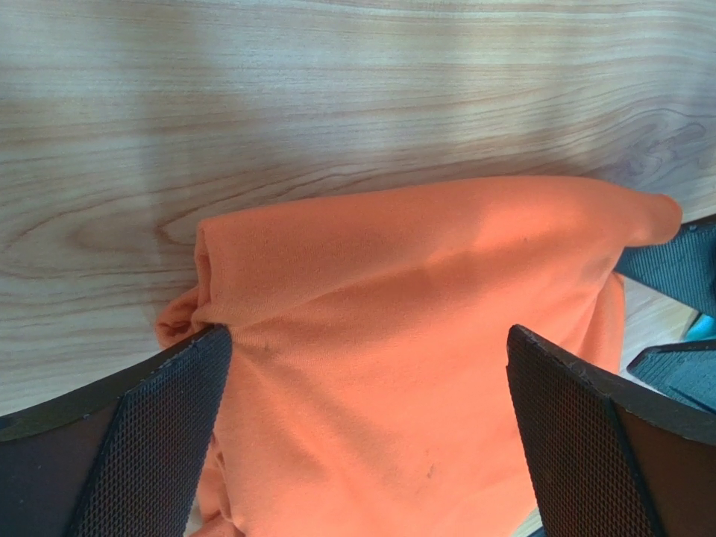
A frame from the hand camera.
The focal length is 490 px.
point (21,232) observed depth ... 5in
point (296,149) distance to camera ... 6in
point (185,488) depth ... 5in
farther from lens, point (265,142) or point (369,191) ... Point (369,191)
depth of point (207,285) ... 5in
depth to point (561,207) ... 7in
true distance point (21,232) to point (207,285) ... 2in
